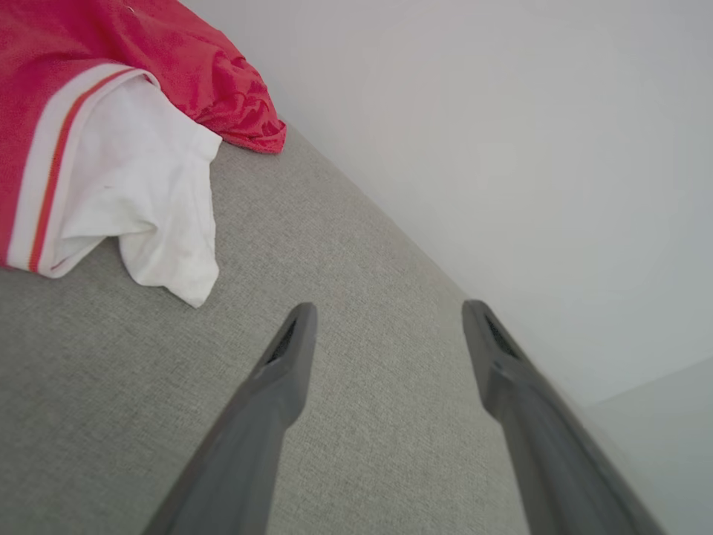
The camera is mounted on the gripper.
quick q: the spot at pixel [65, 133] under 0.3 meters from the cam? yes
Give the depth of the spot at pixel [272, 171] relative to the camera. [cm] 32.5 centimeters
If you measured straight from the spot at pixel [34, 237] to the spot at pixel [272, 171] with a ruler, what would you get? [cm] 19.2 centimeters
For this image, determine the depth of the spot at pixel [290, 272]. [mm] 265 millimeters
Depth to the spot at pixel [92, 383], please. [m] 0.165 meters
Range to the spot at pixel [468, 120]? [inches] 19.4 inches
